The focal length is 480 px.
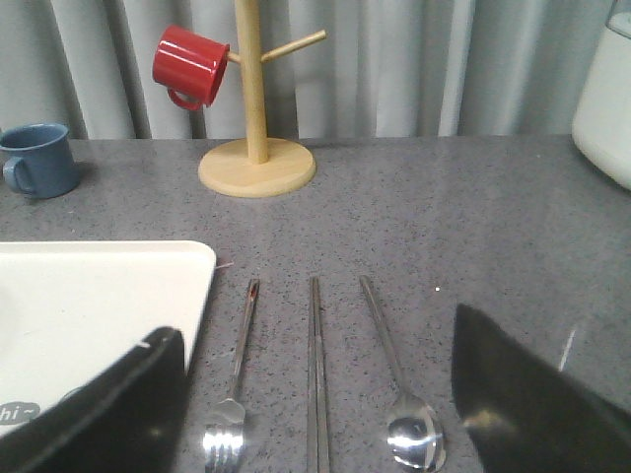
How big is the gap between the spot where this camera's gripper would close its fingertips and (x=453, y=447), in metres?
0.236

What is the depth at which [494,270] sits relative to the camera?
45.1cm

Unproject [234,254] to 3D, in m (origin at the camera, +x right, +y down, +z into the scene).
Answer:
(-0.077, 0.029, 0.474)

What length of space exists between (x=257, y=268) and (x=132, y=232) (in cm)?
14.8

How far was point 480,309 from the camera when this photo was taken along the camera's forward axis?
409 millimetres

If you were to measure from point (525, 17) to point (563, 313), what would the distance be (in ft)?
1.333

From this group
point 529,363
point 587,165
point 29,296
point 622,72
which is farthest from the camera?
point 587,165

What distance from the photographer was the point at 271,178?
1.898 feet

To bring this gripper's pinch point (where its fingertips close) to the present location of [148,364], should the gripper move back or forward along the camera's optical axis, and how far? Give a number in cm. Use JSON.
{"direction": "back", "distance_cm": 2.3}

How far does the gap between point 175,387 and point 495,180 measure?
55.5 cm

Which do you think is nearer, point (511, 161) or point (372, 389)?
point (372, 389)

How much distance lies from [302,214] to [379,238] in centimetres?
9.2

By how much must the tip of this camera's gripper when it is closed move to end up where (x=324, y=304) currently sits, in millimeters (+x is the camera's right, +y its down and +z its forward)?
(8, 36, 299)

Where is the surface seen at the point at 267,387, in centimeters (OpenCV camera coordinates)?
(-3.2, 11.6, 34.6)

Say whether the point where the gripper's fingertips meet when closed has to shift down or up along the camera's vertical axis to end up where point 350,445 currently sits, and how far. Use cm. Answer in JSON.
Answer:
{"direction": "down", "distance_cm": 10.8}

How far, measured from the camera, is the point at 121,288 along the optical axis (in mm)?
433

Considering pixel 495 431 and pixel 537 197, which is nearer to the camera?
pixel 495 431

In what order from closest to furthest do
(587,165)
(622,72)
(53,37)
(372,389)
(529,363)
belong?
(529,363), (372,389), (622,72), (587,165), (53,37)

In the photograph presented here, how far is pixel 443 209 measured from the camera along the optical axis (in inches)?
21.21

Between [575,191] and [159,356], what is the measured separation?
0.582 metres

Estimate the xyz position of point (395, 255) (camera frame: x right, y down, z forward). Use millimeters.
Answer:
(81, 30, 470)

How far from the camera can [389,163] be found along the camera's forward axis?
636mm

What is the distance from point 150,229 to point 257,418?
0.854ft

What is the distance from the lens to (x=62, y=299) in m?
0.421

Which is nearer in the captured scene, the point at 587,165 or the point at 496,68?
the point at 587,165

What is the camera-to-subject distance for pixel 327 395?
34.1cm

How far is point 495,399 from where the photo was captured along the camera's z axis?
0.093 metres
